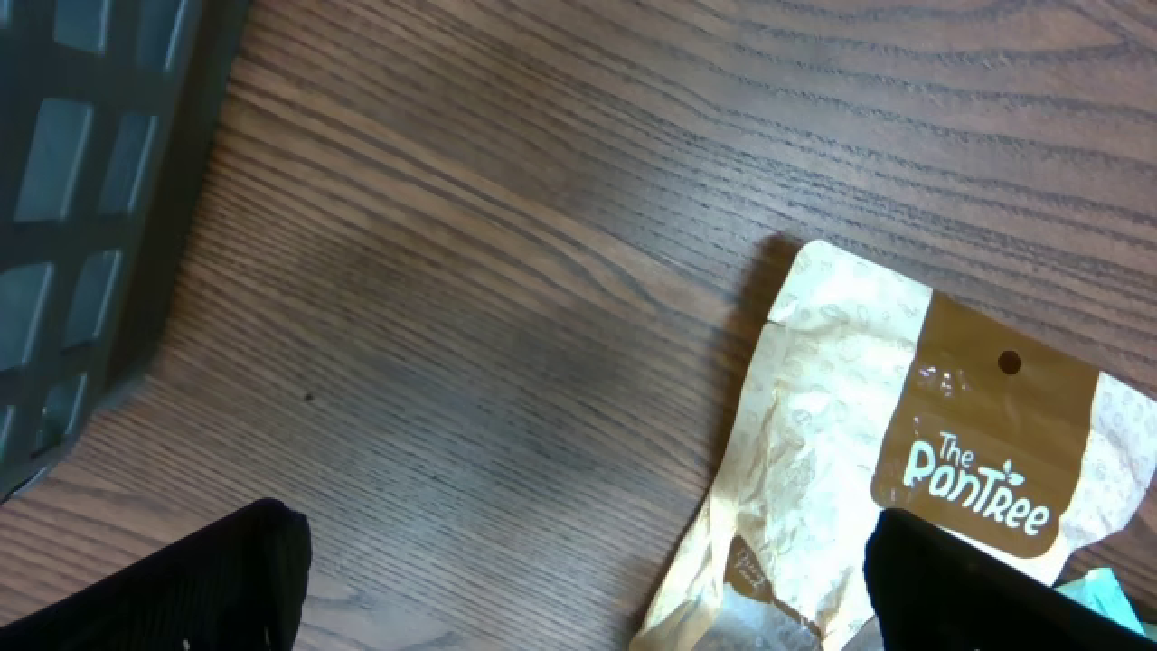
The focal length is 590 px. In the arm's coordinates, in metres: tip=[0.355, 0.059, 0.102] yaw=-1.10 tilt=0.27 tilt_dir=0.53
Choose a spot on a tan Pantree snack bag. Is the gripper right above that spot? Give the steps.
Tan Pantree snack bag: pixel (913, 409)
Going straight down, the gripper lands at: (583, 364)
Error right in the image ≈ 0.098 m
Error up in the image ≈ -0.003 m
Image right, in the arm's axes = (cos(yaw), sin(yaw)) = (cos(-1.10), sin(-1.10)) = (0.454, -0.891)
Image up, in the arm's axes = (-sin(yaw), cos(yaw)) = (0.891, 0.454)
Move = error right * image right + error up * image up = 0.098 * (0.454, -0.891) + (-0.003) * (0.891, 0.454) = (0.042, -0.089) m
New position = tip + move = (0.355, 0.059) + (0.042, -0.089) = (0.397, -0.030) m
Length of the move = sqrt(0.042^2 + (-0.089)^2) = 0.098 m
Lined up (within 0.02 m)? 0.098 >= 0.02, so no
